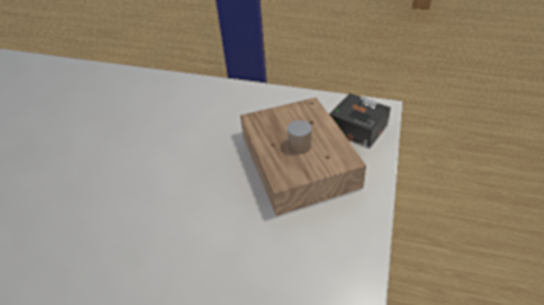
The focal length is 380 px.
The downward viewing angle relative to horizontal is 43 degrees.
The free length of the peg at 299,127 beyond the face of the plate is 4cm.
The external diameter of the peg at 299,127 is 4cm.
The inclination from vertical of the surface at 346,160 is 90 degrees.
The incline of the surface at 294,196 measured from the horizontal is 90 degrees.
